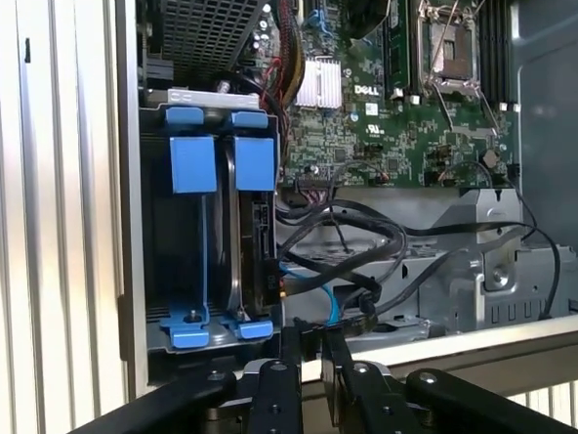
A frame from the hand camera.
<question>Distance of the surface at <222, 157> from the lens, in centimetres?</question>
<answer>19.7 centimetres</answer>
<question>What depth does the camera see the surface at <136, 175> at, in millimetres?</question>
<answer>161 millimetres</answer>
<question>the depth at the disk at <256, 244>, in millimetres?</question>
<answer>195 millimetres</answer>
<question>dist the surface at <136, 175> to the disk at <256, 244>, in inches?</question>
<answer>2.6 inches</answer>
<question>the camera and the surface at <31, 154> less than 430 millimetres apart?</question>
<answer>yes</answer>
